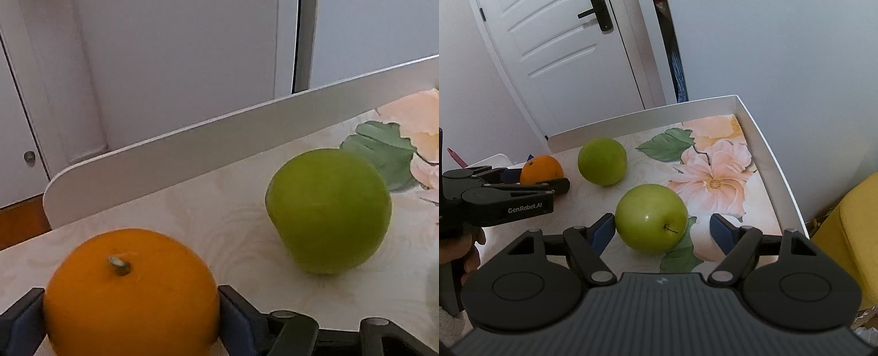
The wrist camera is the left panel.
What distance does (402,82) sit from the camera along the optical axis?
9.92 inches

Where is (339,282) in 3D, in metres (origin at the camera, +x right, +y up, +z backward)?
(0.053, -0.044, -0.177)

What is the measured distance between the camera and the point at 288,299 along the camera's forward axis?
0.172 metres

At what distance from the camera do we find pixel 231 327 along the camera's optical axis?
0.402 ft

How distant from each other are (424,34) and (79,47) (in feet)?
2.828

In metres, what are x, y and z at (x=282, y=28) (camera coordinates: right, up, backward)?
(0.046, 0.102, -0.281)

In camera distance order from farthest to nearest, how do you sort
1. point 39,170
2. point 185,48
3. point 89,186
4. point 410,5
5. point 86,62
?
point 39,170 → point 86,62 → point 185,48 → point 410,5 → point 89,186

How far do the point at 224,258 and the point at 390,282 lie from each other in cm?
7.7

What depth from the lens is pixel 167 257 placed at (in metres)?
0.128

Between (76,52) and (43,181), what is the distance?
0.423m

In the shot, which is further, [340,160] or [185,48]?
[185,48]

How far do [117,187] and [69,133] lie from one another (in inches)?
40.67

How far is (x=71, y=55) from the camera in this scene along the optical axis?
100.4 centimetres

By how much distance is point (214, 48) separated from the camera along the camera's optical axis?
0.378 metres

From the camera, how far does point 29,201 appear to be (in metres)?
1.208

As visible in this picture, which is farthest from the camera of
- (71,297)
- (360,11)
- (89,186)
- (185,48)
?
(185,48)

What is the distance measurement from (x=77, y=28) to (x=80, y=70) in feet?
0.393

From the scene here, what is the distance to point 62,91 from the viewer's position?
105.4 centimetres

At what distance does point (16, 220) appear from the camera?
1156mm

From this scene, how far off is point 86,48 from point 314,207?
953mm

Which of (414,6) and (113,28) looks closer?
(414,6)

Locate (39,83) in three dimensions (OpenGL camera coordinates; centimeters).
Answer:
(-44.9, 24.7, -100.2)

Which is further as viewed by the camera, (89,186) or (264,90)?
(264,90)
